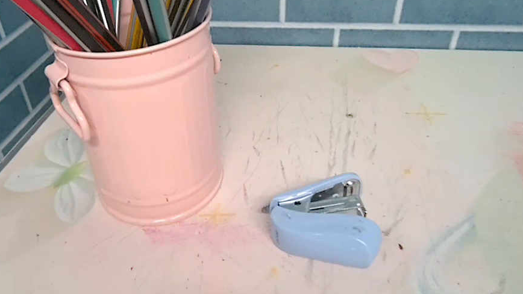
Operator: To slip past the pink bucket seen at (150, 131) without contact, should the gripper travel along the left or right part of the frame?
Robot: right
Operator: Taking max over x of the image's centre point and the pink bucket seen at (150, 131), which would be picked, the centre or the object?
Robot: the centre
